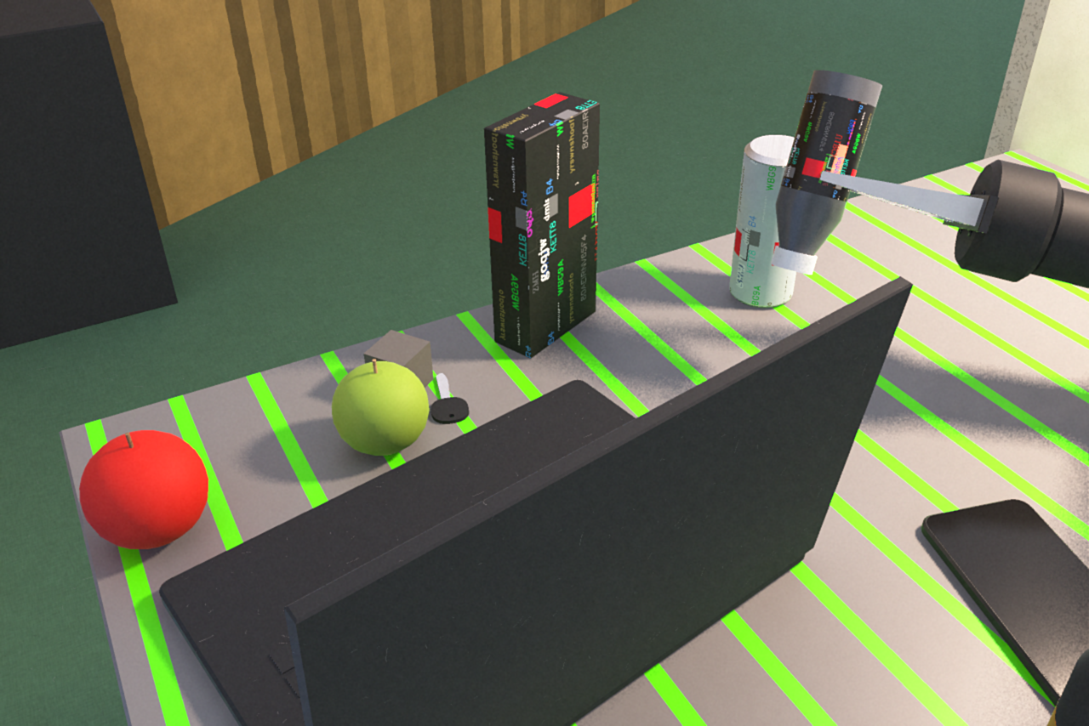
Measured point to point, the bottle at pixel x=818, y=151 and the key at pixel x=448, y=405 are 313 mm apart.
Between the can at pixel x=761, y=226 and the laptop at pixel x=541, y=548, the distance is 474 mm.
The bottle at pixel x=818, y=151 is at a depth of 685 mm.
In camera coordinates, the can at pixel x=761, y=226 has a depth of 796 mm.
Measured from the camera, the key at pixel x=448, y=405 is 736 mm away.
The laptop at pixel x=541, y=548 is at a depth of 393 mm.
